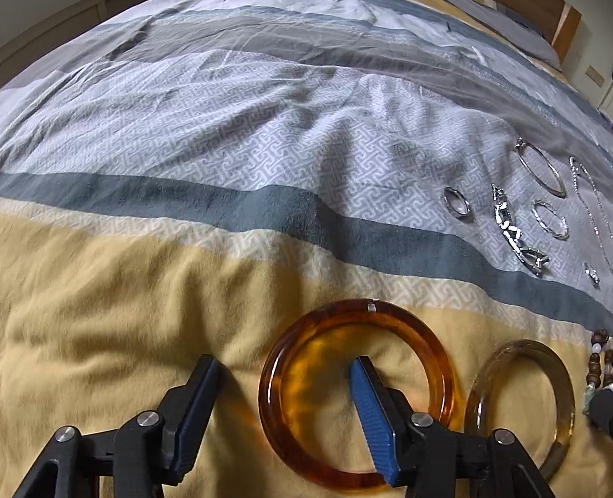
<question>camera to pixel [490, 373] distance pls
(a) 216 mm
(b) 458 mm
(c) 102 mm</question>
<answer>c</answer>
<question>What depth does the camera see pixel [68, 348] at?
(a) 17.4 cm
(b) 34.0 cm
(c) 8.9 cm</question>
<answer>c</answer>
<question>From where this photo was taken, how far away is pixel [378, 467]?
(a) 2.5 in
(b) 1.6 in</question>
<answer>a</answer>
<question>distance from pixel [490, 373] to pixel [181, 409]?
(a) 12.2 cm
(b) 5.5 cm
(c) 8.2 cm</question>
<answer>a</answer>
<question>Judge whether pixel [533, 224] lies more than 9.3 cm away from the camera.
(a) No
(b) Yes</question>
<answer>b</answer>
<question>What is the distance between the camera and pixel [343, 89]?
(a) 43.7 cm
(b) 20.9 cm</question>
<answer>b</answer>
